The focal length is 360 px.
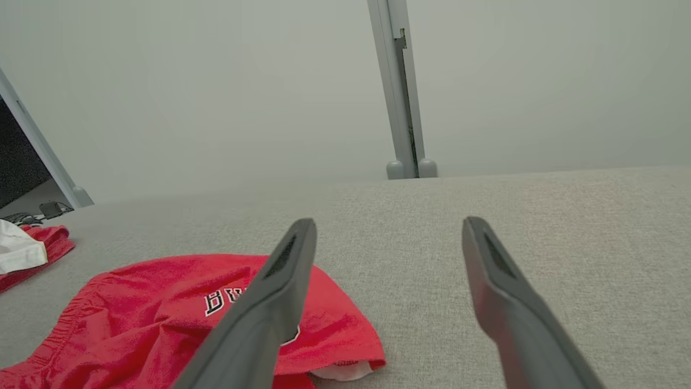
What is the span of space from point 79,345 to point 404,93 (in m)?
0.627

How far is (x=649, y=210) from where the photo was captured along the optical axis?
28.5 centimetres

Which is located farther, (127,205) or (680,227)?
(127,205)

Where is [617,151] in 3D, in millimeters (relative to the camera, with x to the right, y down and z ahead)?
(518, -82, 637)

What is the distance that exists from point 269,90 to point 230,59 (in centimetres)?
9.9

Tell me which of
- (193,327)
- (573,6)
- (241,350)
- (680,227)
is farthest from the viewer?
(573,6)

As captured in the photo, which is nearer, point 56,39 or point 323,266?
point 323,266

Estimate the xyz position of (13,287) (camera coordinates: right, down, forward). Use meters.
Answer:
(-0.365, 0.103, 0.423)

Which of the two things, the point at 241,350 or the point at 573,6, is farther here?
the point at 573,6

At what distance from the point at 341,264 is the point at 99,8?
0.850 metres

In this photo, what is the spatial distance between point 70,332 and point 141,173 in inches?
32.83

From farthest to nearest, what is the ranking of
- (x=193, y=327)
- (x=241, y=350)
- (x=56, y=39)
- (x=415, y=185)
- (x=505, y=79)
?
(x=56, y=39), (x=505, y=79), (x=415, y=185), (x=193, y=327), (x=241, y=350)

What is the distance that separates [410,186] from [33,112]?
1.106 metres

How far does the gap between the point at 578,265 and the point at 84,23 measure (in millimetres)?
1040

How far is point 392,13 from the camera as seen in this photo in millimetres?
644

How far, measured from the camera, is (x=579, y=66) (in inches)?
23.15

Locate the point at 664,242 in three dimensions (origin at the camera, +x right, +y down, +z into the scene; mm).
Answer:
(242, 36, 247)

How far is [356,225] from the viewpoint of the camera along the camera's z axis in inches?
14.49

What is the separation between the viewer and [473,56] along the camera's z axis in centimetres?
63.6

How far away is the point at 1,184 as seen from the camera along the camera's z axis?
1.738m

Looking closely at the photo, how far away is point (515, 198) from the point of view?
0.350 meters

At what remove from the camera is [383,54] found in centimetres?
68.5

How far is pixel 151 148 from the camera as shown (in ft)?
3.197
